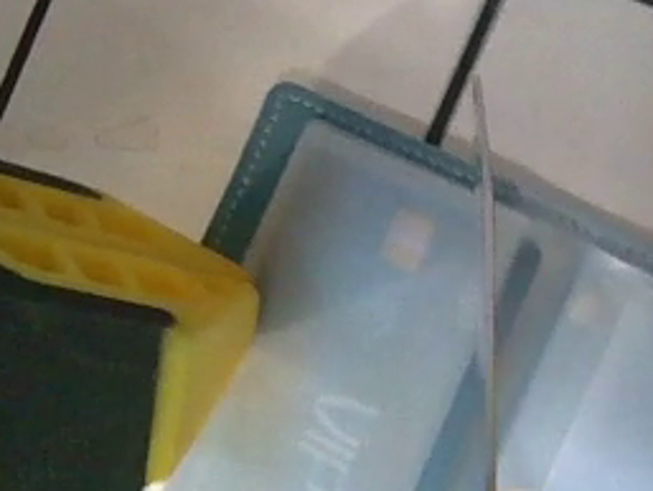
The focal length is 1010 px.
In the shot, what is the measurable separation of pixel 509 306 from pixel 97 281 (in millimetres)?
76

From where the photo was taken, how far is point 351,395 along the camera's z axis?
20.4 cm

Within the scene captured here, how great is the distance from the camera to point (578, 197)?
197 mm

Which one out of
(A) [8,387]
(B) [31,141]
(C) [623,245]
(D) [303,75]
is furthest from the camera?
(B) [31,141]

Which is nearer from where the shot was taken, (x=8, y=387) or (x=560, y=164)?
(x=8, y=387)

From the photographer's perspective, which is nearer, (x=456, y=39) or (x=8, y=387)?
(x=8, y=387)

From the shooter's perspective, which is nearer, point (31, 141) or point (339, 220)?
point (339, 220)

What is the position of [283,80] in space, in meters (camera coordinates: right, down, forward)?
(-0.009, -0.036, 0.220)

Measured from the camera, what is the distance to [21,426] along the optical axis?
0.539 feet

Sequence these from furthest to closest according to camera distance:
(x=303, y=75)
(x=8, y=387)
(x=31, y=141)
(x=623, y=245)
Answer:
1. (x=31, y=141)
2. (x=303, y=75)
3. (x=623, y=245)
4. (x=8, y=387)

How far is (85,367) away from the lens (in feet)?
0.541

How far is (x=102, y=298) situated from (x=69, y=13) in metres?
0.097

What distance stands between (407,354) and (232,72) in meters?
0.074

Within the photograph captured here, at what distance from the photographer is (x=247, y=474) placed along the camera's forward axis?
0.211 m

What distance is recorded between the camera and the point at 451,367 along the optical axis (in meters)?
0.197

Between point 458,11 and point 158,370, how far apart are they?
94 millimetres

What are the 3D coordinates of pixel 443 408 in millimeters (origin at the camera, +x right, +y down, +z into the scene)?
(23, 32, 197)

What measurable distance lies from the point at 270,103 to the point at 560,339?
7.9cm

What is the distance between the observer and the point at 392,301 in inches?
7.93

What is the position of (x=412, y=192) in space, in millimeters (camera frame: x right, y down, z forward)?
(18, -11, 202)

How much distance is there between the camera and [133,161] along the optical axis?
0.760 ft

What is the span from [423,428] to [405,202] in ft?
0.147

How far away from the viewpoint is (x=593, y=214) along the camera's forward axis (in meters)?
0.196
